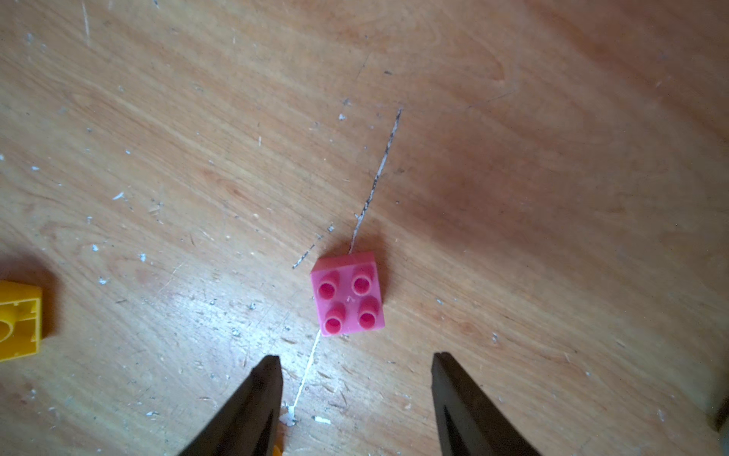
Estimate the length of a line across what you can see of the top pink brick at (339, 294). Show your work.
Physical size ≈ 3.2 cm
Edges: (314, 298), (380, 289)
Apparent size = √((380 - 314)² + (298 - 289)²) = 67 px
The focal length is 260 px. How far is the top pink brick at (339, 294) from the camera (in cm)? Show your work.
Distance from the camera = focal length × physical size / apparent size = 260 × 3.2 / 67 = 12.4 cm
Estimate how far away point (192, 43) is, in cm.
13.0
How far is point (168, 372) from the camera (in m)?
0.157
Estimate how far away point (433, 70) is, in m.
0.128
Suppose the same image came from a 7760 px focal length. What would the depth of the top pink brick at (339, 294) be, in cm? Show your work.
Distance from the camera = focal length × physical size / apparent size = 7760 × 3.2 / 67 = 370.6 cm
